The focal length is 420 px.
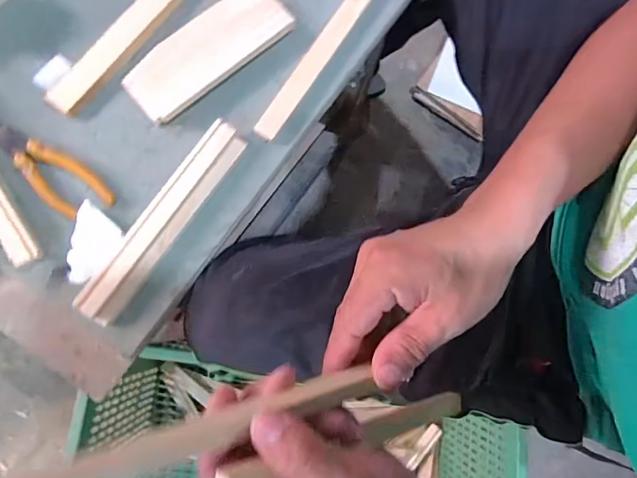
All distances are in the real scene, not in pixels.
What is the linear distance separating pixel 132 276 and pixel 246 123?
0.654ft

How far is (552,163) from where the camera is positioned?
27.3cm

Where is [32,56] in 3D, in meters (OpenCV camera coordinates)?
(-0.316, -0.201, 0.462)

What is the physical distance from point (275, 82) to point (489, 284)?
1.111 feet

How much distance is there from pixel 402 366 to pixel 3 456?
89.5cm

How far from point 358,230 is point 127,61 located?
22.42 inches

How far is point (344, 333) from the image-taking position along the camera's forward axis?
0.252 meters

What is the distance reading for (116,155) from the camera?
44.1cm

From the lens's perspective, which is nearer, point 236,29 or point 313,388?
point 313,388

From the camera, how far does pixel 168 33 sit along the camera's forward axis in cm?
47.5

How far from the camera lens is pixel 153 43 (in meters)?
0.473

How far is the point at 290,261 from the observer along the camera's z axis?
0.420m

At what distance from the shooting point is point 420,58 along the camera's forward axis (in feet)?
3.328

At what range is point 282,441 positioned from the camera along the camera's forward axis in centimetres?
20.6

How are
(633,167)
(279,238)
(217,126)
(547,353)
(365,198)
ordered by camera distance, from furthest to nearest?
(365,198), (279,238), (217,126), (547,353), (633,167)

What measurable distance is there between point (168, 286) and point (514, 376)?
0.345 m

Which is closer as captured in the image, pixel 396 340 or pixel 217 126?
pixel 396 340

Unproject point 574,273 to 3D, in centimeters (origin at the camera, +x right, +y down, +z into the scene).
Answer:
(21.3, 2.9, 35.2)

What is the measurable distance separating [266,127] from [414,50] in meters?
0.706

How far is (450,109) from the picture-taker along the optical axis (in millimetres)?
985

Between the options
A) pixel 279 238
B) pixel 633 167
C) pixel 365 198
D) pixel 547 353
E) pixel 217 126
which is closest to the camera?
pixel 633 167

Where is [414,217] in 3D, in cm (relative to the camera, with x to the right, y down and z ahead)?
(21.3, -4.7, 93.4)

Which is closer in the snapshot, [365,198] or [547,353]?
[547,353]
